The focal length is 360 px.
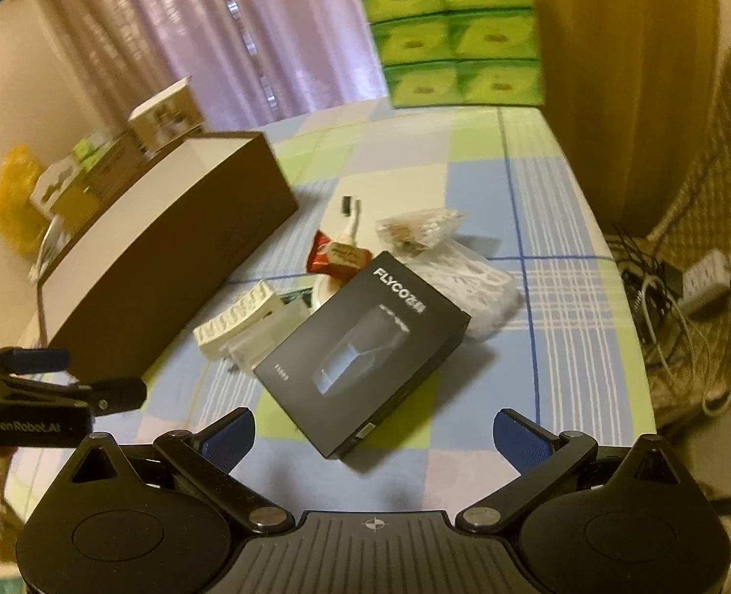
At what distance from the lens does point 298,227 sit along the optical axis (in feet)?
1.424

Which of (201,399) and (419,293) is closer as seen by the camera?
(419,293)

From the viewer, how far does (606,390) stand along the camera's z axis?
0.742 ft

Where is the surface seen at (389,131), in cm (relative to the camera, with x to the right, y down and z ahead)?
(3.6, -25.7, 52.5)

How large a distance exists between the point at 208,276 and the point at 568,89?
29.17 inches

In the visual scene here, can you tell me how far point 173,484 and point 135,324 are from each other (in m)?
0.313

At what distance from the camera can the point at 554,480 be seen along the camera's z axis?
6.3 centimetres

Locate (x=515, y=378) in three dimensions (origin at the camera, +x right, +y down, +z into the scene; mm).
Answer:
(113, 60, 255)

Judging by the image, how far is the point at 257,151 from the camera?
1.248 feet

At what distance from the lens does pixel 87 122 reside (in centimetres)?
121.6

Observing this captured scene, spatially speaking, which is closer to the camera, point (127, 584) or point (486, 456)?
point (127, 584)

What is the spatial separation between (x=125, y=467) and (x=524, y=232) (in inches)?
14.08

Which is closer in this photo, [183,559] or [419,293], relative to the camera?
[183,559]

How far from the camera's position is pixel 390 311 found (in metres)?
0.237

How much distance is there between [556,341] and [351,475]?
0.190 metres

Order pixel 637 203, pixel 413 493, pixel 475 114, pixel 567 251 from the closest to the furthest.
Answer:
pixel 413 493
pixel 567 251
pixel 475 114
pixel 637 203

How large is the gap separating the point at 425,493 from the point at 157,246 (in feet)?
1.069

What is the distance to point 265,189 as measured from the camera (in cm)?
41.2

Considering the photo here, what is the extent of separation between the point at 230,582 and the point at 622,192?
0.983m

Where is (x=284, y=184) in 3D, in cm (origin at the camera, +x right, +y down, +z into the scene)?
(-10.0, -14.0, 43.1)

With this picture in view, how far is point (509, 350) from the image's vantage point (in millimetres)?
270

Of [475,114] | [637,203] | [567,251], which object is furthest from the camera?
[637,203]

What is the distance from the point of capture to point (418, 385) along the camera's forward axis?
24.8 cm
